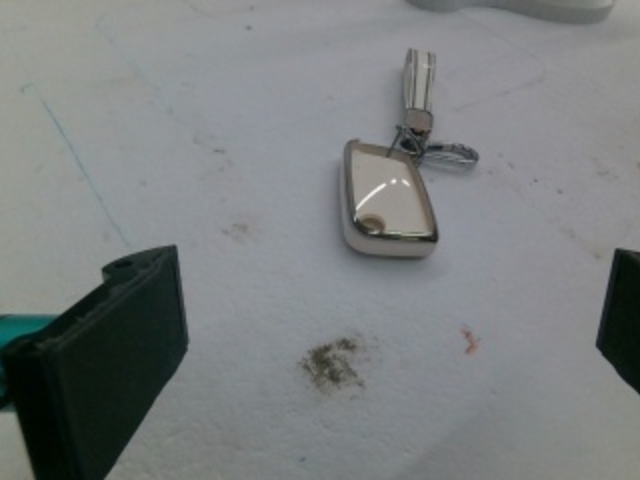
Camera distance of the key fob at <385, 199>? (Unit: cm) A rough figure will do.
20 cm.
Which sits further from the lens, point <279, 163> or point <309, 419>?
Point <279, 163>.
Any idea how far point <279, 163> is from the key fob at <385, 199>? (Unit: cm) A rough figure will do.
6 cm.
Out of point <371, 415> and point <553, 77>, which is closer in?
Point <371, 415>.
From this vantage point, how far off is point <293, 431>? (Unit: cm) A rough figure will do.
14 cm.
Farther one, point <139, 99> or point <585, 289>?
Point <139, 99>.
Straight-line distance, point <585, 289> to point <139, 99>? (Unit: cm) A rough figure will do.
25 cm.
